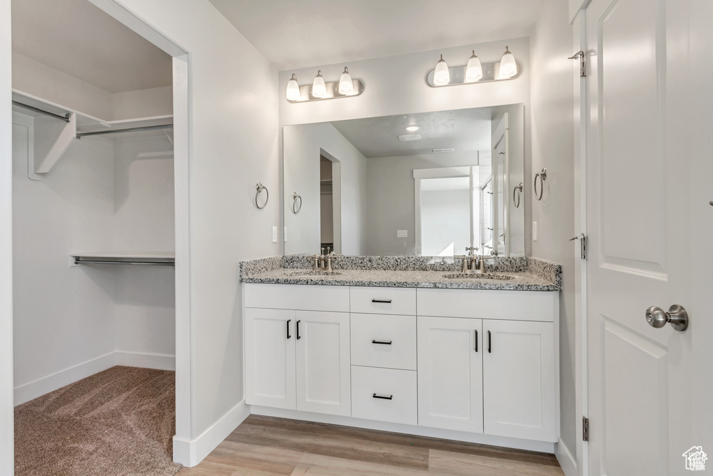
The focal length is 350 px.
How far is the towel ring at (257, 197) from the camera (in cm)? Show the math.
Endpoints: (260, 182), (260, 209)
Actual span ≈ 18.4 cm
Span in pixels = 209 - 182 = 27 px
Depth = focal length · actual span / span in pixels = 350 · 18.4 / 27 = 238.5 cm
